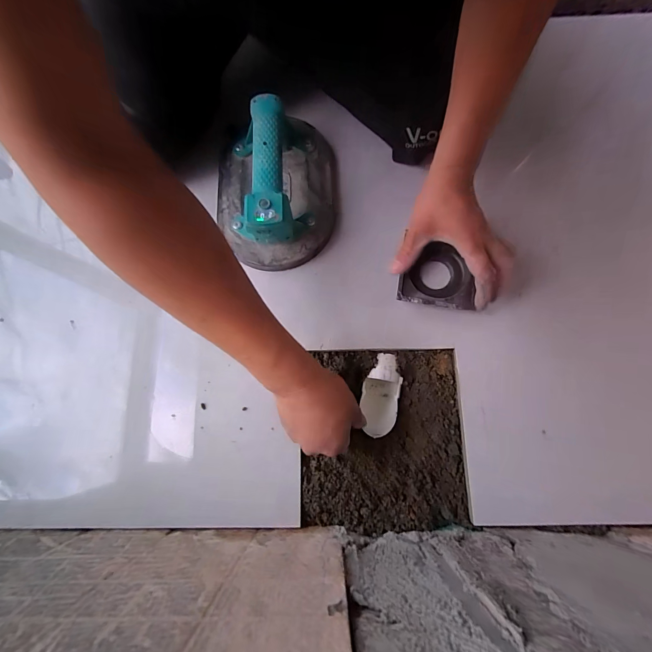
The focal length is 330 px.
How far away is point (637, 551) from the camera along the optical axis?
33.2 centimetres

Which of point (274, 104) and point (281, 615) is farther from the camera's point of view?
point (274, 104)

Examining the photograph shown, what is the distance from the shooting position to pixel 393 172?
48.9cm

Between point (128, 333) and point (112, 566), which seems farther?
point (128, 333)

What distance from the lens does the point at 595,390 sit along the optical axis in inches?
19.44

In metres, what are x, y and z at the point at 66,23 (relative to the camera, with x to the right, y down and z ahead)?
(-0.146, -0.170, 0.187)

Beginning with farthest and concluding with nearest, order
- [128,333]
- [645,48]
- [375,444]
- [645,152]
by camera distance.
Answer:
[128,333] → [645,48] → [645,152] → [375,444]

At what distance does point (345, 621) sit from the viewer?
216 millimetres

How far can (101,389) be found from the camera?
1.117 m

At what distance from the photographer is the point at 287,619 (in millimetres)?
220

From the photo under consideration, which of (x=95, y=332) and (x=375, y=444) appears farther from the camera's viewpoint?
(x=95, y=332)

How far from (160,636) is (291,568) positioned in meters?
0.112

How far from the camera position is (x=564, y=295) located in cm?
53.4

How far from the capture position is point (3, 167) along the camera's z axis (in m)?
0.984

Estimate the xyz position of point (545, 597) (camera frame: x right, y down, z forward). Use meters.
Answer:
(0.161, 0.199, 0.244)

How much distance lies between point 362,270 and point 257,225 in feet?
0.514

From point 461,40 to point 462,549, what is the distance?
512 mm

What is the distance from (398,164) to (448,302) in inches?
8.83

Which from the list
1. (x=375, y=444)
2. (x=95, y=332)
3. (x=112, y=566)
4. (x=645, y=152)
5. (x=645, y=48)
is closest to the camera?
(x=112, y=566)

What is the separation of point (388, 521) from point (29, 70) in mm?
477

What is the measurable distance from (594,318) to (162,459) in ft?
4.514

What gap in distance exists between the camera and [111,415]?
1.116 meters

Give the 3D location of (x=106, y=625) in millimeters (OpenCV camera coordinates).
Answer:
(-142, 194, 216)
